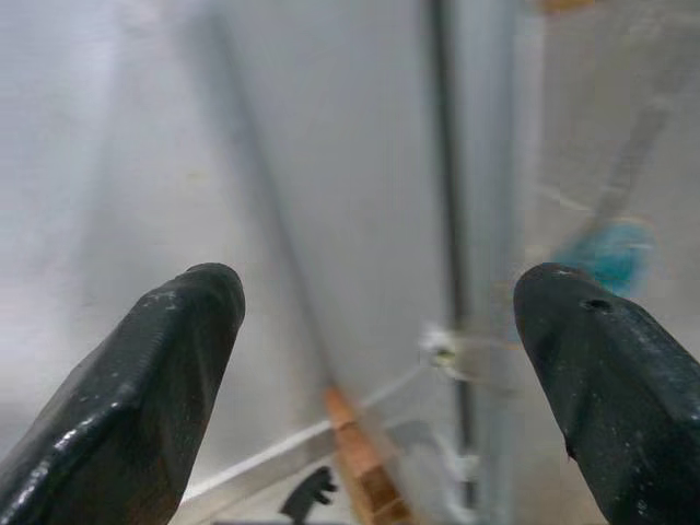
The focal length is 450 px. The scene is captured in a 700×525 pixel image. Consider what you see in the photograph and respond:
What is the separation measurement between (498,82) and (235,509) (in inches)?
39.81

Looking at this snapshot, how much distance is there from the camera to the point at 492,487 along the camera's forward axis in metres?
0.345

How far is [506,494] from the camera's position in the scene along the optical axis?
0.338 metres

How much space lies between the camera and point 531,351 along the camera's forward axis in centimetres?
9.6

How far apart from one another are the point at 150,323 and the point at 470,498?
1.301ft

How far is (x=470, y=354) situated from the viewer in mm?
270

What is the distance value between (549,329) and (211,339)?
0.213 ft

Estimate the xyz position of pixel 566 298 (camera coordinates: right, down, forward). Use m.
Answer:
(0.039, 0.006, 0.082)

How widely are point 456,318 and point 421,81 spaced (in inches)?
5.33

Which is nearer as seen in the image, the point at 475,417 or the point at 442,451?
the point at 475,417

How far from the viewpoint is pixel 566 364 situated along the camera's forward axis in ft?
0.263

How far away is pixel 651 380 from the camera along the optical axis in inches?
2.38

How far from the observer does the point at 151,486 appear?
0.209 feet

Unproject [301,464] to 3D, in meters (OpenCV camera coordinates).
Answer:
(-0.113, 0.437, 0.968)

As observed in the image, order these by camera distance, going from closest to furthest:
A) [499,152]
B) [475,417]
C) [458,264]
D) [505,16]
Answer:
[505,16]
[499,152]
[458,264]
[475,417]

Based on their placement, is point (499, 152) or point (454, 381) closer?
point (499, 152)

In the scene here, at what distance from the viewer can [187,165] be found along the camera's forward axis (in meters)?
0.619

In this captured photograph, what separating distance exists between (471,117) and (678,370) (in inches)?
5.52

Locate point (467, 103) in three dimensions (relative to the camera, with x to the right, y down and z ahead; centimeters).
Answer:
(4.6, -6.4, 17.8)

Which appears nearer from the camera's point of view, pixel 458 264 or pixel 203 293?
pixel 203 293

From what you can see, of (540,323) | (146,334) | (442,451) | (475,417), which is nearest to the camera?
(146,334)

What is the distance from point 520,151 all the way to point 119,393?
161 millimetres

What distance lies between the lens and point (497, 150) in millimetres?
176
